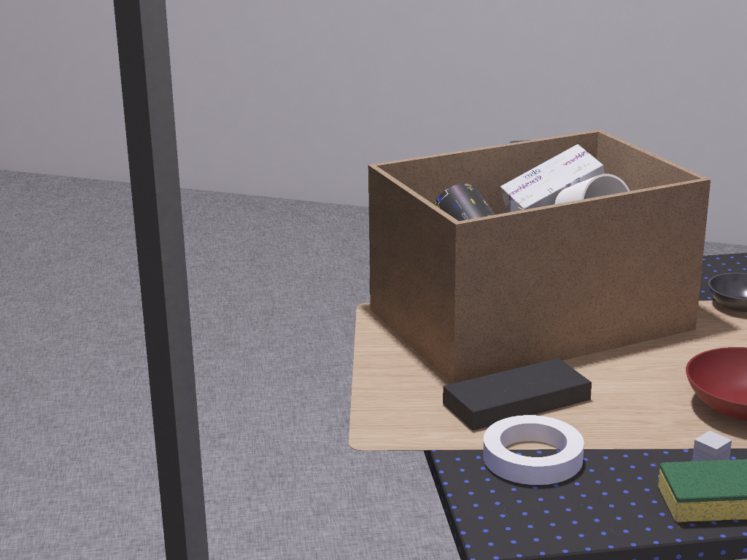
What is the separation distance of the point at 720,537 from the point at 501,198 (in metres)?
0.69

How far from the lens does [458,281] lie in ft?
5.06

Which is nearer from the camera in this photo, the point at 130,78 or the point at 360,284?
the point at 130,78

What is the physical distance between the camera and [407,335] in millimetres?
1705

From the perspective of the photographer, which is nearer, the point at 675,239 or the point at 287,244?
the point at 675,239

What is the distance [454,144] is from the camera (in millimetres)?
4657

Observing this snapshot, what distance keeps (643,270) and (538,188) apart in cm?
18.9

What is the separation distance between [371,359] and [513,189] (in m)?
0.32

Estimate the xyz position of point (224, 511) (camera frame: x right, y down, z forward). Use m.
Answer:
(-0.352, 0.546, 2.946)

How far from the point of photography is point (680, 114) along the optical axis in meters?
4.35

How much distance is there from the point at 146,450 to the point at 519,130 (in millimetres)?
2010

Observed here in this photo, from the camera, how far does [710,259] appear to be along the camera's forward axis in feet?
6.48

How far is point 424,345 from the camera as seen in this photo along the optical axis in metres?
1.66

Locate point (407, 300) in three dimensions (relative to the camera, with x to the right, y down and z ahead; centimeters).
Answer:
(4.6, 2.8, 168.5)

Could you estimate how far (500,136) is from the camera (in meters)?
4.59

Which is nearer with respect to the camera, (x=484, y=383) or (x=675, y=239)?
(x=484, y=383)

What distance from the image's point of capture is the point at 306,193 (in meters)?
4.93
